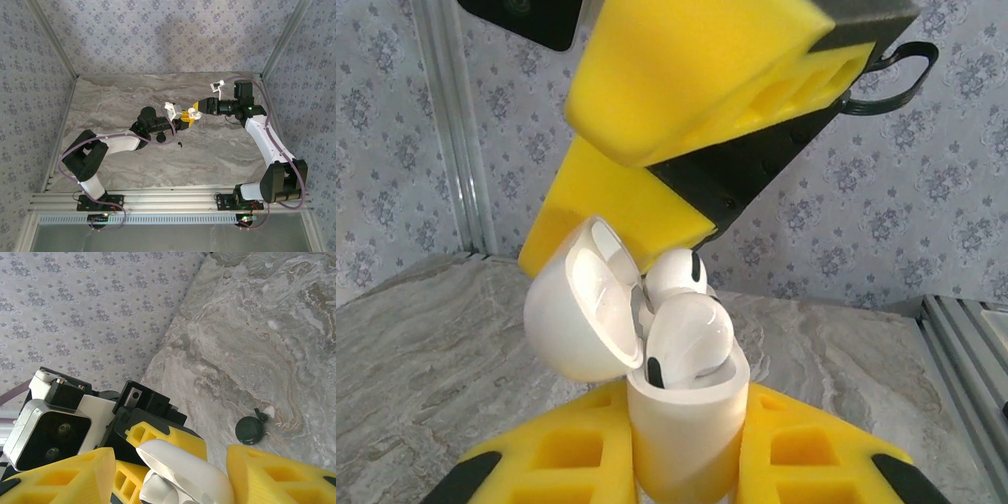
Operator: Looking at this photo, is the case lid at (582, 306) farther from the camera than the point at (490, 373)?
Robot: No
Operator: What's the depth to the white charging case at (687, 413)? Measure in metres.
Robot: Roughly 0.063 metres from the viewpoint.
Operator: Estimate, in the real 3D scene, the distance from the white charging case at (687, 413) to the case lid at (582, 306). Measure in metres.
Robot: Roughly 0.023 metres in a straight line.
Operator: What's the distance to the point at (381, 416) from the camera position? Measure in metres.
Robot: 0.378 metres from the camera.
Operator: How far away from the viewer does the point at (859, 357) sit? Measure in metres.
Robot: The point at (859, 357) sits about 0.469 metres away.
Operator: Camera-wise, the point at (768, 400) or the point at (944, 356), which is closer?
Robot: The point at (768, 400) is nearer the lens.
Operator: Work out how far the point at (740, 275) is from the camera's viewpoint. Measure in metres.
Robot: Roughly 0.661 metres.
Operator: From this vantage point, how far off is the point at (691, 353)? Measure in metres.
Robot: Maybe 0.070 metres.
